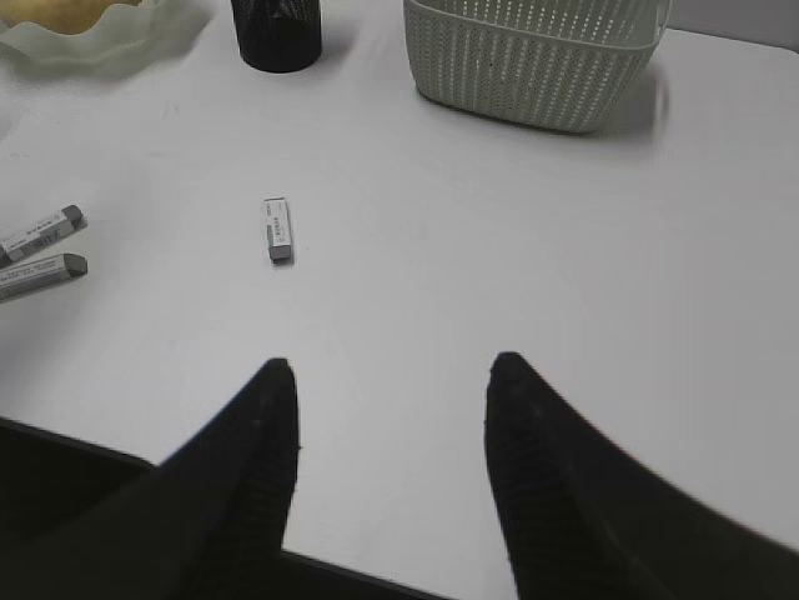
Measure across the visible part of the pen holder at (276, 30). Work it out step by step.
True size ≈ 7.3 cm
Edges: (237, 36), (321, 36)
Size in pixels = 321 - 237 = 84 px
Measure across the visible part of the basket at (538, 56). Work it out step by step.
True size ≈ 18.2 cm
Edges: (410, 66), (647, 66)
Size in pixels = 647 - 410 = 237 px
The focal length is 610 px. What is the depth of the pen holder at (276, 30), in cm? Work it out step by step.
Distance = focal length * true size / size in pixels = 610 * 7.3 / 84 = 53.0 cm
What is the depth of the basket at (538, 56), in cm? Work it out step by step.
Distance = focal length * true size / size in pixels = 610 * 18.2 / 237 = 46.8 cm
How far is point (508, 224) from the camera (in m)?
0.44
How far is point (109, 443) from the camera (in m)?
0.34
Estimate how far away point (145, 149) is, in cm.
47.7
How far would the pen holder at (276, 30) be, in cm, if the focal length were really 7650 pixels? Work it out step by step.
Distance = focal length * true size / size in pixels = 7650 * 7.3 / 84 = 664.8 cm
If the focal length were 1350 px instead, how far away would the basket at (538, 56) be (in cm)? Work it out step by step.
Distance = focal length * true size / size in pixels = 1350 * 18.2 / 237 = 103.7 cm
